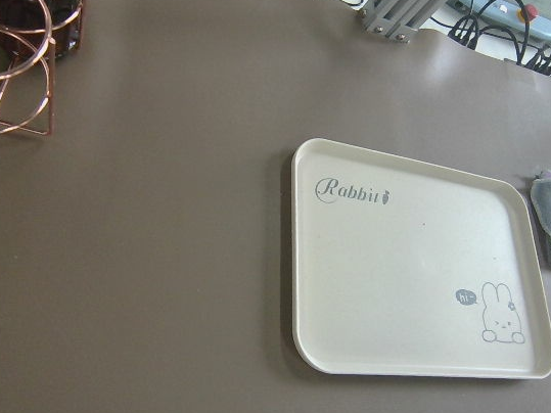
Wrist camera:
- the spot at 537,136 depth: 64.5cm
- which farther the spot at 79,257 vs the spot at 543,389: the spot at 543,389
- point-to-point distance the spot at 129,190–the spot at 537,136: 54.2cm
